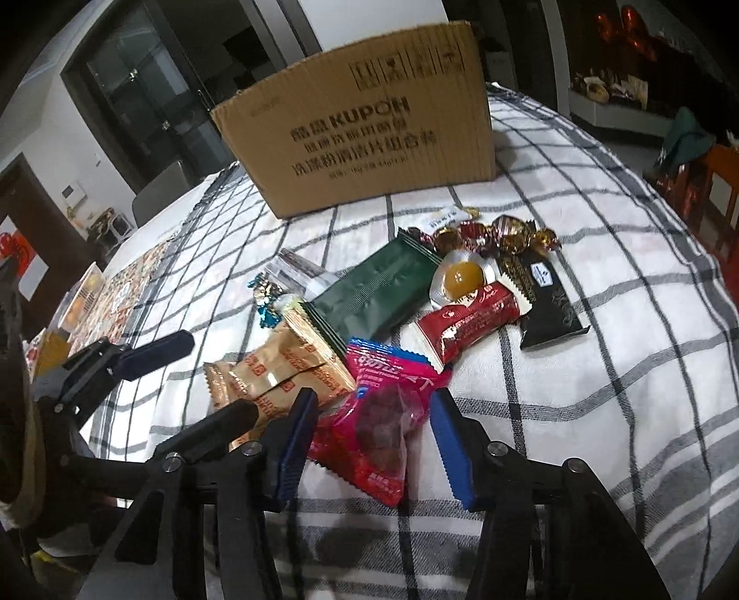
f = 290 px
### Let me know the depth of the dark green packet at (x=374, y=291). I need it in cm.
17.0 centimetres from the camera.

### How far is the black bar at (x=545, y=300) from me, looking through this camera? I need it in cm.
I'd say 13.5 centimetres.

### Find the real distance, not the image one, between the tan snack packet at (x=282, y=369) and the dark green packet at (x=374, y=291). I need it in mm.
I get 71 millimetres.

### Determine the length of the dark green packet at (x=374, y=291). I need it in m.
Estimated 0.081 metres.

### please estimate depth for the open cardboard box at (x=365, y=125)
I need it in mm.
Around 191 millimetres.

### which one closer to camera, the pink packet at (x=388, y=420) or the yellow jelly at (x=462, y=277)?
The pink packet, I think.

